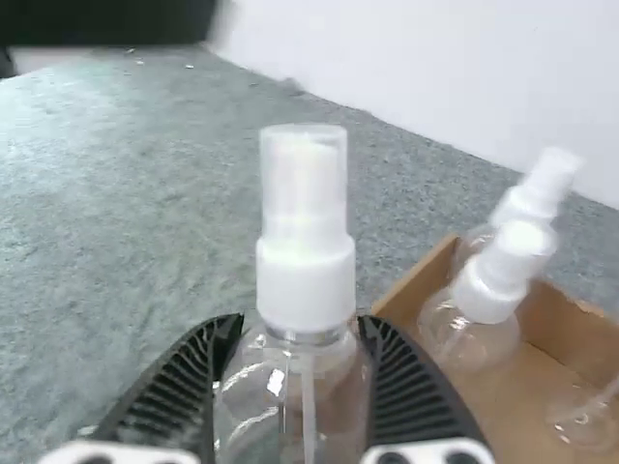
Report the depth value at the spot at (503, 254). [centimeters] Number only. 15.1
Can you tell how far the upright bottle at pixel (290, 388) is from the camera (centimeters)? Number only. 9.7
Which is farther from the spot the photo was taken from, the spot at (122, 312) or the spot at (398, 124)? spot at (398, 124)
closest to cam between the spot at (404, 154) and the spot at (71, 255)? spot at (71, 255)
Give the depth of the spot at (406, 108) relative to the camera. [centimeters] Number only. 51.0
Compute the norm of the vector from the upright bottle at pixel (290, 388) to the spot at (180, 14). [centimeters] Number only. 10.1
